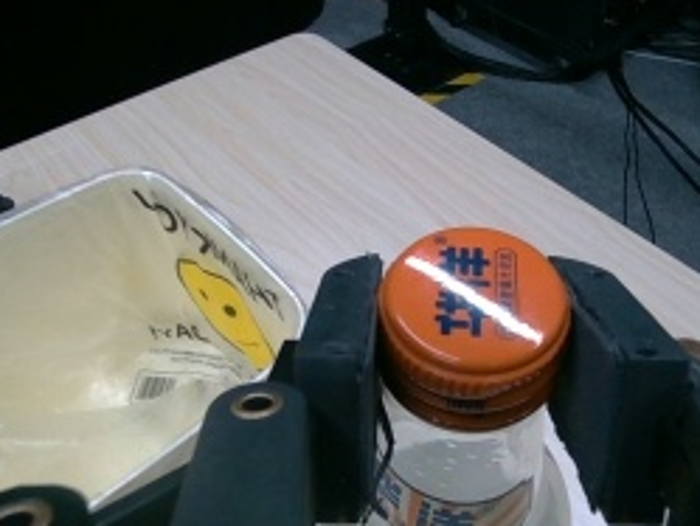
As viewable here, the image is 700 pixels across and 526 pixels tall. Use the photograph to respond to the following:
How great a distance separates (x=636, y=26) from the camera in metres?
1.771

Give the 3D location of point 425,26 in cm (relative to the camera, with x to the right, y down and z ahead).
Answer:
(21.6, -66.6, 170.8)

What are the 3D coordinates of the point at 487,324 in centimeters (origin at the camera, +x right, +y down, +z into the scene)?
(1.9, 0.8, 8.1)

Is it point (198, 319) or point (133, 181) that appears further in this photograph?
point (198, 319)

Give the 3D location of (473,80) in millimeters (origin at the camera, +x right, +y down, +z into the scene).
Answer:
(364, -536, 1764)

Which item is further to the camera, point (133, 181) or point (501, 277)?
point (133, 181)

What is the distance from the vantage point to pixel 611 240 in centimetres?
49.4

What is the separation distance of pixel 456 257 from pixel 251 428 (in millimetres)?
40

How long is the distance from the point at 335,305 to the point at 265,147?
51.2 centimetres

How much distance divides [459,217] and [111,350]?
28.5 centimetres

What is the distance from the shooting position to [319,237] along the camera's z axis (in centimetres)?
50.3

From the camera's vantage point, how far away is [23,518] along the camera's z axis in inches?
2.36

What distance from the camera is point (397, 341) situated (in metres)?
0.082

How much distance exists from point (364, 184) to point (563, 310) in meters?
0.467

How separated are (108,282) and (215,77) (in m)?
0.353

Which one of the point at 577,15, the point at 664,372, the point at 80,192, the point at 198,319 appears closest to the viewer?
the point at 664,372

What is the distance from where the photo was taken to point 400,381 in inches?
3.32

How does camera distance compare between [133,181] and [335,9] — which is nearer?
[133,181]

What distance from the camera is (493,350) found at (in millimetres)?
78

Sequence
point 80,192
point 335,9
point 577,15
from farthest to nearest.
point 335,9 → point 577,15 → point 80,192

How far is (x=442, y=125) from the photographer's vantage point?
1.967ft

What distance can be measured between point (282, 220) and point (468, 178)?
0.559 ft

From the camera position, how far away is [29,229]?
1.061 ft
